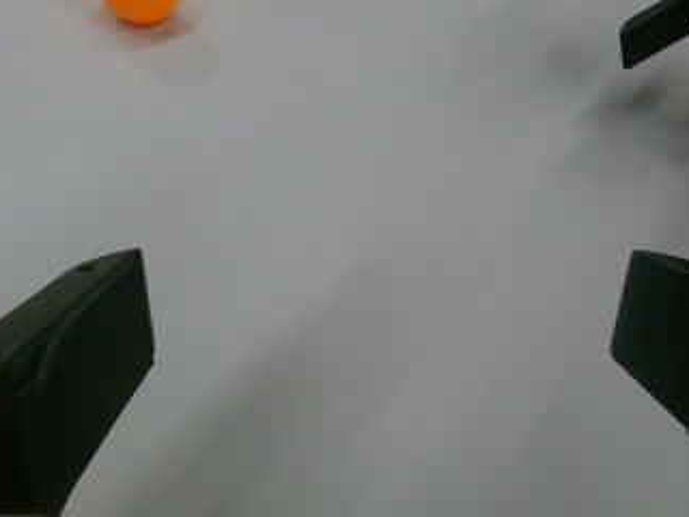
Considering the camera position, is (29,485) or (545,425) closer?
(29,485)

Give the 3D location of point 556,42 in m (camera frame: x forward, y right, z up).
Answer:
(0.308, 0.139, 0.142)

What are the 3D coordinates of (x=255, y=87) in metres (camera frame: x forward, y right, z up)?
(0.227, -0.044, 0.084)

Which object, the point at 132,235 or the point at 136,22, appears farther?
the point at 136,22

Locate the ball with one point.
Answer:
(141, 7)

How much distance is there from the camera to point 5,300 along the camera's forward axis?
14.9 centimetres

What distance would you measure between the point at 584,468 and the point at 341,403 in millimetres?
87

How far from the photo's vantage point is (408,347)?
0.561 feet

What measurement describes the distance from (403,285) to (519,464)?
0.241ft

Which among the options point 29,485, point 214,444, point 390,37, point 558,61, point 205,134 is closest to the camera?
point 29,485

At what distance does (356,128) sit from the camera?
0.226 m

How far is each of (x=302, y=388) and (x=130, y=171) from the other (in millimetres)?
111

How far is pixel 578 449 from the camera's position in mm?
164

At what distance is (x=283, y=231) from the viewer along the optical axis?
18.6cm

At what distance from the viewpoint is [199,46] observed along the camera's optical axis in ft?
0.767

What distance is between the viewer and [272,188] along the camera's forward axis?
0.196 meters

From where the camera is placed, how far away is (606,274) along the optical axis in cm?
21.1

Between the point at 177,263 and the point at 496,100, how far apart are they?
196 mm
